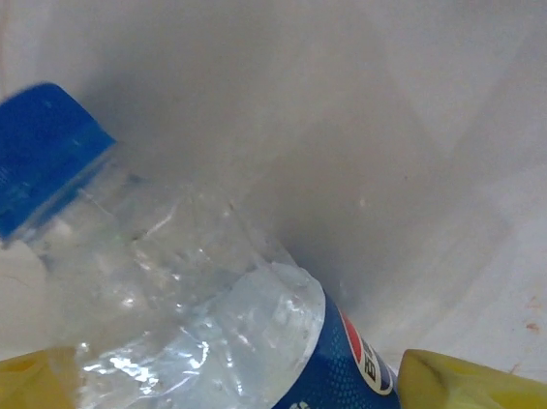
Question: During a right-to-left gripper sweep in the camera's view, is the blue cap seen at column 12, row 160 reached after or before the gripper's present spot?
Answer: after

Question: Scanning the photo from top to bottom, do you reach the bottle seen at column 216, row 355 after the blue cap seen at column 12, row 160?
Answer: yes

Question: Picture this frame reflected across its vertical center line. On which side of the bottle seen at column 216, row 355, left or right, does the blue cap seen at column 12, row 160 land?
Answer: right

